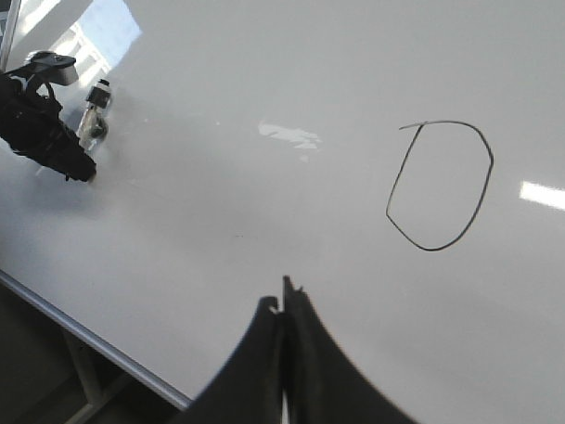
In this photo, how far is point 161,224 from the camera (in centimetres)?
55.2

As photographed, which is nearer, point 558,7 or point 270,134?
point 558,7

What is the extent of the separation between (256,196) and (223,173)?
5.3 cm

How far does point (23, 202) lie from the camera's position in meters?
0.693

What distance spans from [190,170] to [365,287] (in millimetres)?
245

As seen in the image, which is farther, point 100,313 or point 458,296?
point 100,313

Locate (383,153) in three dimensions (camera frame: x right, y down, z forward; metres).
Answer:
(0.093, -0.054, 0.421)

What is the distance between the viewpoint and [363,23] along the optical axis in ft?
1.440

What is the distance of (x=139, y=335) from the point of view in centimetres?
56.7

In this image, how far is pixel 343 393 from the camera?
7.2cm

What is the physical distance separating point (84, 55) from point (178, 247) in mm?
319

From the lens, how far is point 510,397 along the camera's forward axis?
356mm

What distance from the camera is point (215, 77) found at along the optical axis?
0.521 metres

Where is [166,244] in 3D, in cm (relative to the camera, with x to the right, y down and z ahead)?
(-13.9, 3.9, 54.8)

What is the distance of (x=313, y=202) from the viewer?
0.453 m

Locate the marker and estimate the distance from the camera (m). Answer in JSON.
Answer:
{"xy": [94, 118], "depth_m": 0.590}

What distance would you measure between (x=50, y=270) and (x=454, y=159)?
1.847 feet

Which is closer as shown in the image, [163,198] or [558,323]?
[558,323]
